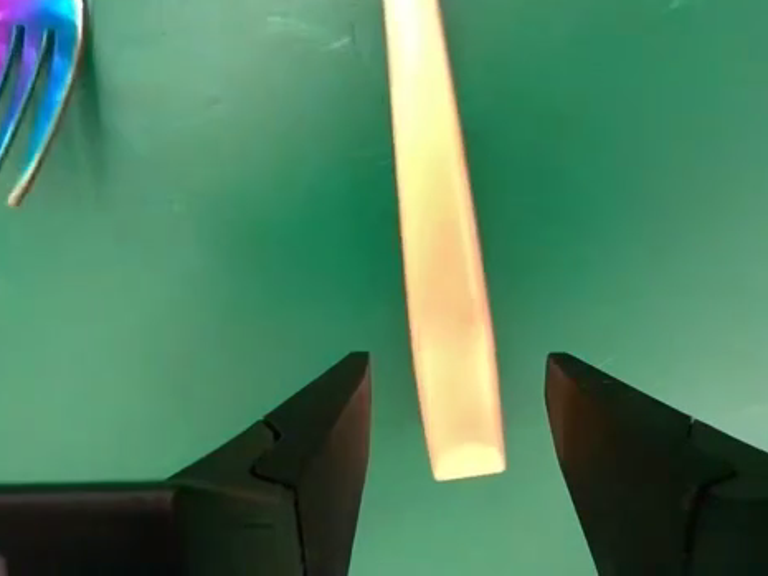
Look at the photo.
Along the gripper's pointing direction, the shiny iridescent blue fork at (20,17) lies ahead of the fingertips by 21 mm.
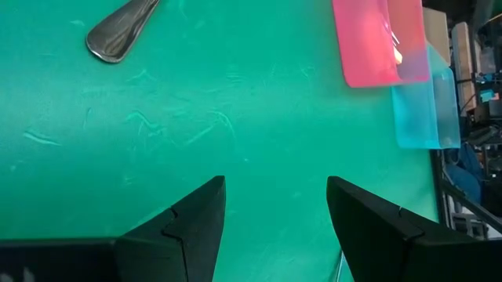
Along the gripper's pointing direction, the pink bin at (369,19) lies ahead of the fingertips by 245 mm.
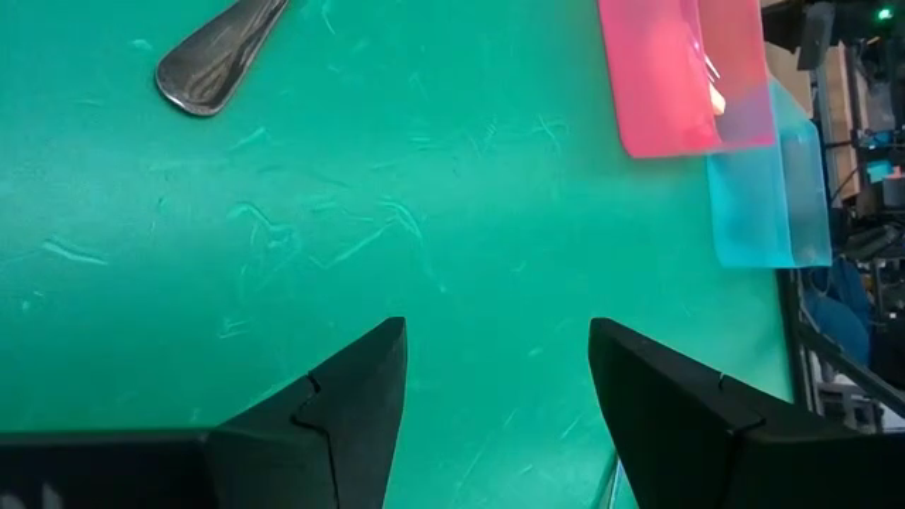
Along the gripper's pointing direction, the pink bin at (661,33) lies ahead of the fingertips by 247 mm.
